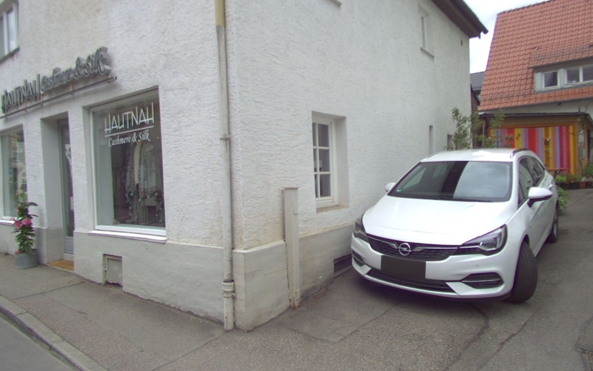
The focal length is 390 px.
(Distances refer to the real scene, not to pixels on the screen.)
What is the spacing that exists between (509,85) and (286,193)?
61.2ft

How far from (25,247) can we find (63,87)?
2.68 m

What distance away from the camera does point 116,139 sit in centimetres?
486

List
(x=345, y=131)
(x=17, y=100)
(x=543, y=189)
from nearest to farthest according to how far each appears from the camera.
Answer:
(x=543, y=189) < (x=345, y=131) < (x=17, y=100)

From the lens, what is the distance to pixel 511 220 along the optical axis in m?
3.84

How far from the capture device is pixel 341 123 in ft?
17.3

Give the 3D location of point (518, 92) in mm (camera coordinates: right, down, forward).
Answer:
(10121, -4128, 18238)

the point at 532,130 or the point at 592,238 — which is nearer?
the point at 592,238

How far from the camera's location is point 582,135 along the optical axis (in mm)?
12202

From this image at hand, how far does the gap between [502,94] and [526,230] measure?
1707 centimetres

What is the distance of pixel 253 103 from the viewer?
3.73m

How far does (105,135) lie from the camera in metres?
5.50

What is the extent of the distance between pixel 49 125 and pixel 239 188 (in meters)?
4.38

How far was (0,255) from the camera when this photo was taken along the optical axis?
275 inches

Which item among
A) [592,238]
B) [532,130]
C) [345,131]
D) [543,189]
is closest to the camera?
[543,189]

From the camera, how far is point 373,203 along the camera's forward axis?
4.85 meters

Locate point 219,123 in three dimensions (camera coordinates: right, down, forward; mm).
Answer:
(-739, -577, 3730)

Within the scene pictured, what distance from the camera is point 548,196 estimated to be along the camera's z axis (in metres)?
5.02

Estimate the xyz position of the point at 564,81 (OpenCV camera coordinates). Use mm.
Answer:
(11528, -4372, 17304)

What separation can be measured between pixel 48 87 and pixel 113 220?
84.1 inches

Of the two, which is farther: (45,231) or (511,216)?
(45,231)

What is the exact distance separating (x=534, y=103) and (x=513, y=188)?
15665mm
